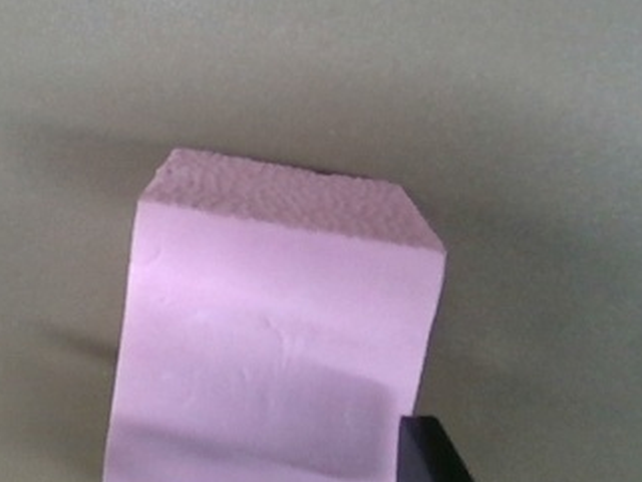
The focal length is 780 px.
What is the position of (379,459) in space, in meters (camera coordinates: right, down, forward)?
(0.011, 0.044, 0.163)

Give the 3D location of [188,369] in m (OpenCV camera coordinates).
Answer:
(-0.027, 0.026, 0.156)

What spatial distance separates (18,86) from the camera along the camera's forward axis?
194 mm

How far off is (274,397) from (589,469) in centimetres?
11.6

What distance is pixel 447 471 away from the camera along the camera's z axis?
0.441 feet

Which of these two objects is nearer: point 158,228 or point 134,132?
point 158,228

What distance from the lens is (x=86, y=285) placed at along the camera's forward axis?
210 millimetres

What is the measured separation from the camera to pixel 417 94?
202 millimetres

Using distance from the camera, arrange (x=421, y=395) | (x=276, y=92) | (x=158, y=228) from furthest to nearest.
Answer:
1. (x=421, y=395)
2. (x=276, y=92)
3. (x=158, y=228)

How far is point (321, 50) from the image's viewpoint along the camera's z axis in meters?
0.197

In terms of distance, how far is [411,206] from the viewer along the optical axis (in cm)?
18.8

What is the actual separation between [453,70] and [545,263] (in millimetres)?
58

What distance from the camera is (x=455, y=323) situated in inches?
8.64

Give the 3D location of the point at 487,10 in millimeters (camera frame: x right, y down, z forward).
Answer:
(42, -58, 197)

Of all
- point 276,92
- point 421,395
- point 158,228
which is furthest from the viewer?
point 421,395

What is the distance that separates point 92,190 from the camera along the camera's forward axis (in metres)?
0.203

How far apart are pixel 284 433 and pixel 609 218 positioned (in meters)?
0.108

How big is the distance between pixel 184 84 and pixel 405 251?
0.261ft

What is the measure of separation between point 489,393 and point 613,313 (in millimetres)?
39

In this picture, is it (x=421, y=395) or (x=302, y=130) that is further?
(x=421, y=395)

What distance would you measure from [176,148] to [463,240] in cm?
8.0

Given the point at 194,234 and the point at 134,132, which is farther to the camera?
the point at 134,132

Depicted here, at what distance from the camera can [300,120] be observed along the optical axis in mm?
202
